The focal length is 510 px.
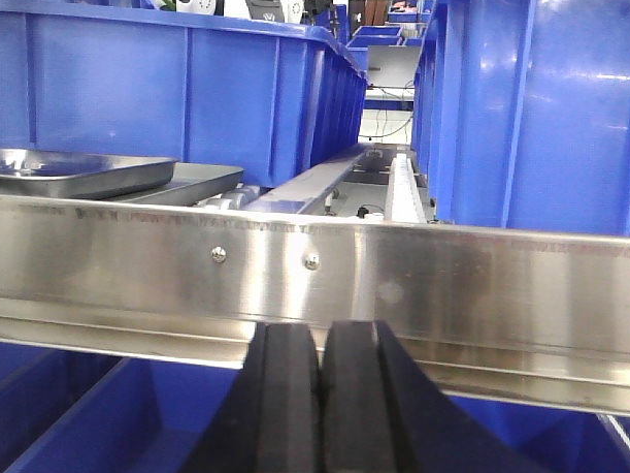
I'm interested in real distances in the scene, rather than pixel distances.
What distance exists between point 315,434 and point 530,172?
25.6 centimetres

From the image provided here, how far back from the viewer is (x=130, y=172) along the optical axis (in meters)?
0.373

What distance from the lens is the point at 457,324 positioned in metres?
0.281

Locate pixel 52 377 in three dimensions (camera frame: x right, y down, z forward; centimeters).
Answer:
(-42.5, 22.7, 84.1)

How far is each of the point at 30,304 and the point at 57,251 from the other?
4.0 cm

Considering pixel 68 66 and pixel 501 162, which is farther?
pixel 68 66

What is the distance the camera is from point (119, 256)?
0.305 metres

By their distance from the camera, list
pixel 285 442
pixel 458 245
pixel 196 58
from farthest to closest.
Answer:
1. pixel 196 58
2. pixel 458 245
3. pixel 285 442

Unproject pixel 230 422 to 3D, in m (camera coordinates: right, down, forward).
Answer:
(-0.013, 0.029, 0.080)

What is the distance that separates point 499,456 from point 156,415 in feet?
3.274

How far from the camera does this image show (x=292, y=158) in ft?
1.849

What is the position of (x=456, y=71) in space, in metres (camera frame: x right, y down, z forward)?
(0.095, -0.111, 0.344)

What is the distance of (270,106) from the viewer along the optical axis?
545 millimetres

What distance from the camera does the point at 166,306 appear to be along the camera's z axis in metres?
0.307

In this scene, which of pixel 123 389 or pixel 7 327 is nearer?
pixel 7 327

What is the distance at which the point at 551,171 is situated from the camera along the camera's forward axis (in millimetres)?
291

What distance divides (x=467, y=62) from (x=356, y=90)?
2.214 feet

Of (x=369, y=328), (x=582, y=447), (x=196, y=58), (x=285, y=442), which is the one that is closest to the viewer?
(x=285, y=442)

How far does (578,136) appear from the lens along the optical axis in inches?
11.29

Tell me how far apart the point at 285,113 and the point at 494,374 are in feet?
1.176

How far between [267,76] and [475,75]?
0.285 m

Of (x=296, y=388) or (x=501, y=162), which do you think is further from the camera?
(x=501, y=162)

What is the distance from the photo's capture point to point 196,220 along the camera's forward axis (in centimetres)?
29.2
